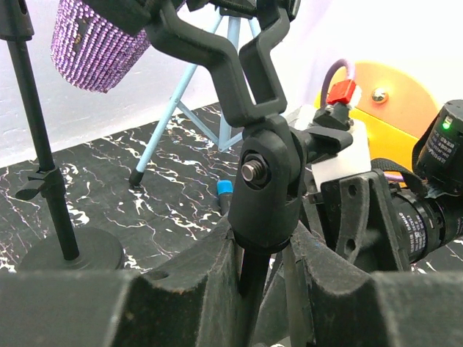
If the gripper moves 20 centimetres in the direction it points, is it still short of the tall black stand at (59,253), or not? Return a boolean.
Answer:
false
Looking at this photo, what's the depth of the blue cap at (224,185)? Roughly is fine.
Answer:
54 centimetres
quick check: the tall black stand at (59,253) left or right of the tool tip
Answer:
left
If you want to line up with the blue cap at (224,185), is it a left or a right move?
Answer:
left
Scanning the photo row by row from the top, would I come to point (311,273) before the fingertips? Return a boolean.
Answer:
false
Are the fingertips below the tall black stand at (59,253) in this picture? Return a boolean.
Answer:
false
